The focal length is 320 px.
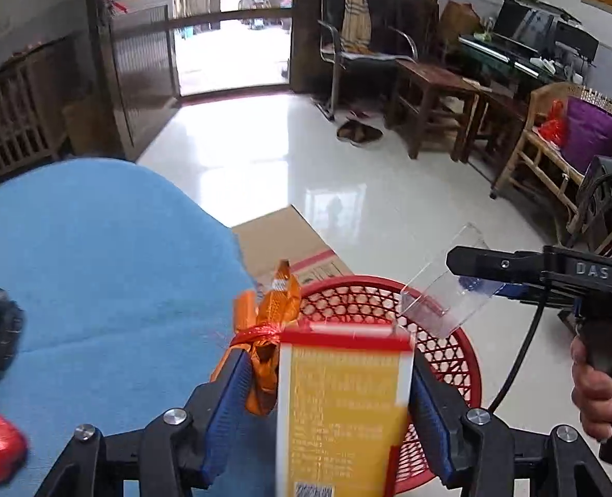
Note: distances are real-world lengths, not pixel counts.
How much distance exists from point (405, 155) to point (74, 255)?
5.680 feet

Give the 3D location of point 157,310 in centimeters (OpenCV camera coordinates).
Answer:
(-13.7, 5.5, 26.7)

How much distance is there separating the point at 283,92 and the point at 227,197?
147.4 centimetres

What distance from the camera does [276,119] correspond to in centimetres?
200.0

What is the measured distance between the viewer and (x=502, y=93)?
64.19 inches

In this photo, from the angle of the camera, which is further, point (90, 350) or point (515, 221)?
point (515, 221)

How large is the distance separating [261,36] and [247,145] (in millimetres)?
1260

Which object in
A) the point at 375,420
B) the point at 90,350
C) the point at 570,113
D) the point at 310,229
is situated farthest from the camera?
the point at 570,113

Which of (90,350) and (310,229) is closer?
(90,350)

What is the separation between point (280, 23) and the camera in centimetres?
215.5

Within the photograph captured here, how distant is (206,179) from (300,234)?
3.474 feet

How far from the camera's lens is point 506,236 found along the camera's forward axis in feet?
4.228

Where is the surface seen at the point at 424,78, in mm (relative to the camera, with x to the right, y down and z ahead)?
(587, -888, 1393)

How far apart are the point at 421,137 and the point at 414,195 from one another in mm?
420

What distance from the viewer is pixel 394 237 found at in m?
1.243

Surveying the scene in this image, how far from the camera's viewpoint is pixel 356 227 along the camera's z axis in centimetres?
127.5

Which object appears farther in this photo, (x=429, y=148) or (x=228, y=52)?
(x=228, y=52)

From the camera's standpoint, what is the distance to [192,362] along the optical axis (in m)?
0.234

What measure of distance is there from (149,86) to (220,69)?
88.0 cm

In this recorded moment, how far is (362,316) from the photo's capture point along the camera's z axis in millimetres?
395

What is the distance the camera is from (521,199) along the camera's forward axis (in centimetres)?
151.5

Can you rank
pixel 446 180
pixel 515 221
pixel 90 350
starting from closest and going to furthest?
pixel 90 350 < pixel 515 221 < pixel 446 180

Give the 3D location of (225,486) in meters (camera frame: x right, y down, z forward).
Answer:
(-0.057, 0.160, 0.168)
